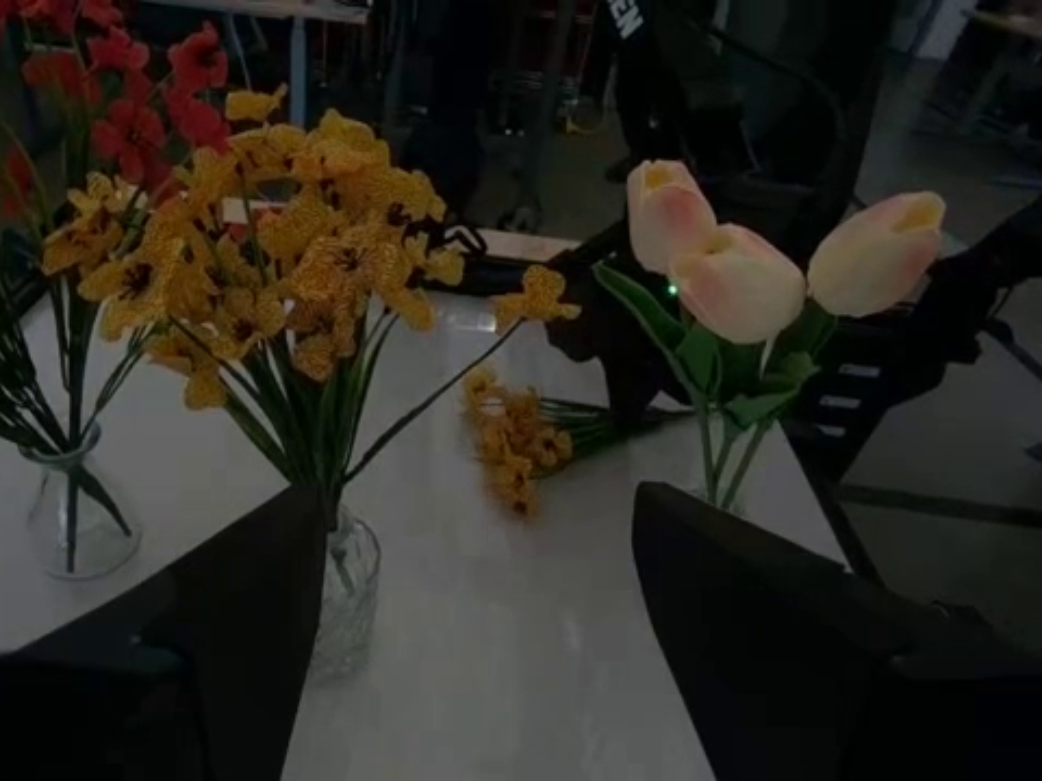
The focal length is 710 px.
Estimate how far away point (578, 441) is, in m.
0.592
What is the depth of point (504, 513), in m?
0.534
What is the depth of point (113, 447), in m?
0.545
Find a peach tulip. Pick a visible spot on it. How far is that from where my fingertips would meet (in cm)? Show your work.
Where the fingertips would meet: pixel (489, 518), depth ≈ 11.0 cm
Peach tulip: pixel (875, 257), depth ≈ 22.1 cm
Ahead = object depth - fingertip depth = 22.1 - 11.0 = 11.1 cm
Right of the fingertips ≈ 13.3 cm
Down from the fingertips ≈ -6.3 cm
Total distance = √(ahead² + right² + down²) = √(11.1² + 13.3² + (-6.3)²) = 18.4 cm
